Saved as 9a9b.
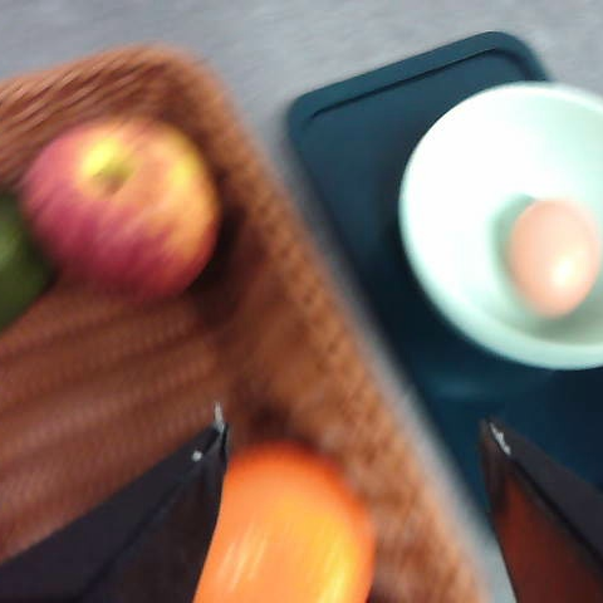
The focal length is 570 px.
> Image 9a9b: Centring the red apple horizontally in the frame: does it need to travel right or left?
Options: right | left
right
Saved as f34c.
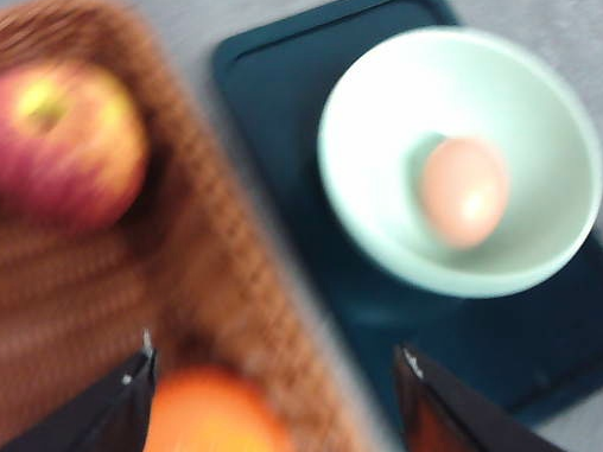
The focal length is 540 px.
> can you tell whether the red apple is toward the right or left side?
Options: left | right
left
